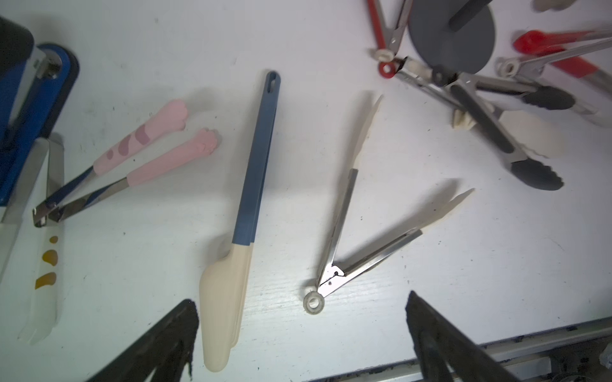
Question: Tell me the distance from the viewpoint to the surface at x=184, y=203.
Answer: About 233 mm.

Question: Estimate the distance between the camera and the surface at x=95, y=203.
Answer: About 218 mm.

Question: Between the surface at x=366, y=248 and the surface at x=154, y=249, what's closest to the camera?
Answer: The surface at x=154, y=249.

Question: Is the distance from the camera to the surface at x=115, y=45 smaller than the distance from the camera to the surface at x=469, y=14?
Answer: Yes.

